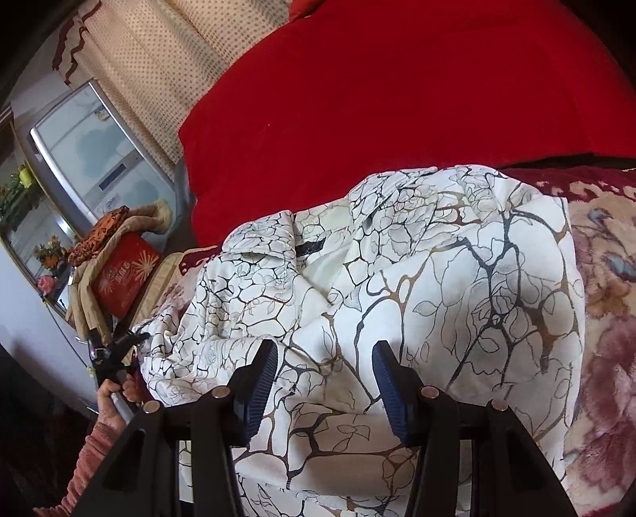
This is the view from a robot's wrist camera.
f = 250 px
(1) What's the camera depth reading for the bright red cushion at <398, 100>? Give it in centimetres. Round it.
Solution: approximately 31 cm
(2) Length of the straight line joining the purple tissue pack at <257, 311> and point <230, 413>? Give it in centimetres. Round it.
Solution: I don't see the purple tissue pack anywhere in the frame.
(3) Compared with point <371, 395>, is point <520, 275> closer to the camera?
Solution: yes
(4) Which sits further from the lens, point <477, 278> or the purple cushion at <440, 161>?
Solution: This image doesn't seem to have a purple cushion in it.
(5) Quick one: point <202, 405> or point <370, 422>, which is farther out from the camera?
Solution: point <370, 422>
